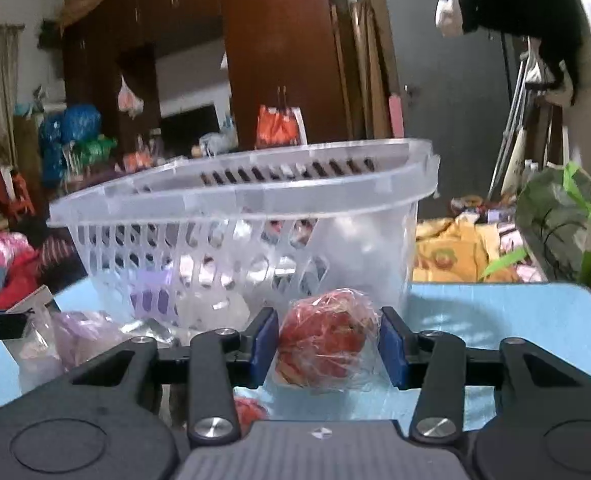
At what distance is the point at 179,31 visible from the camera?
2484 millimetres

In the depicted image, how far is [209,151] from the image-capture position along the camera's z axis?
2.679 meters

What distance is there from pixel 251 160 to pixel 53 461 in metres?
0.349

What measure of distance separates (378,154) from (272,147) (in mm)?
2129

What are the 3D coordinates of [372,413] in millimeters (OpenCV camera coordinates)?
(41, 96, 191)

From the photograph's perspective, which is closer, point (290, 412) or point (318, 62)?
point (290, 412)

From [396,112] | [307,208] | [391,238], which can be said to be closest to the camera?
[307,208]

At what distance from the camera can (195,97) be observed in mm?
3066

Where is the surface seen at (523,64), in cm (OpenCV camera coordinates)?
(103.3, -80.7, 138.3)

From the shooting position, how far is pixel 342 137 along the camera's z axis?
2.294 m

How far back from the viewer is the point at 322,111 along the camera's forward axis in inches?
89.83

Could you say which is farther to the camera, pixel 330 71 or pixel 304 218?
pixel 330 71

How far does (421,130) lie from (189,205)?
8.161 ft

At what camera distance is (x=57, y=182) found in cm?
280.9

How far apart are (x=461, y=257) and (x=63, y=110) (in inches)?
144.61

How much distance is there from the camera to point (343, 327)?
4.80 inches

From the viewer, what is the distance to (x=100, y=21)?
2.659 meters

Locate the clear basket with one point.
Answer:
(241, 212)
